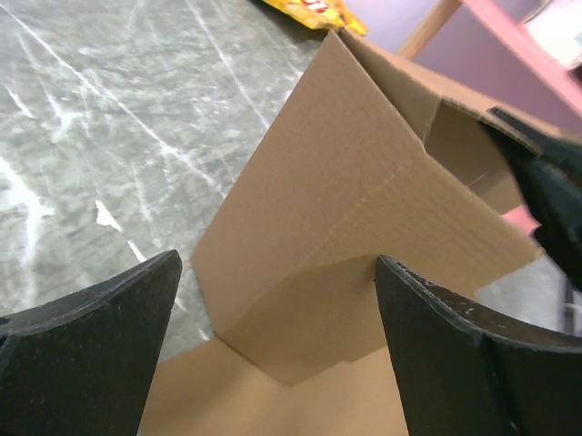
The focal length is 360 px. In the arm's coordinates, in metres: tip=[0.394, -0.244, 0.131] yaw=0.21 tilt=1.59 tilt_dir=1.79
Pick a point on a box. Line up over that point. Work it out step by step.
Box: pixel (376, 163)
Spot straight below the gripper: (195, 350)
Gap right in the picture ≈ 0.014 m
Gap up in the picture ≈ 0.016 m
Picture right, in the arm's axes = (cos(yaw), sin(yaw)) = (cos(0.21), sin(0.21)) = (0.978, 0.208)
Picture up, in the arm's axes = (-sin(yaw), cos(yaw)) = (-0.208, 0.978)
Move = gap right * picture right + gap up * picture up = 0.014 * (0.978, 0.208) + 0.016 * (-0.208, 0.978) = (0.010, 0.019) m
Target = tip + move = (0.394, -0.244) + (0.010, 0.019) = (0.404, -0.225) m
Distance to move = sqrt(0.010^2 + 0.019^2) = 0.021 m
Lined up to begin with (within 0.02 m)? 0.021 >= 0.02, so no
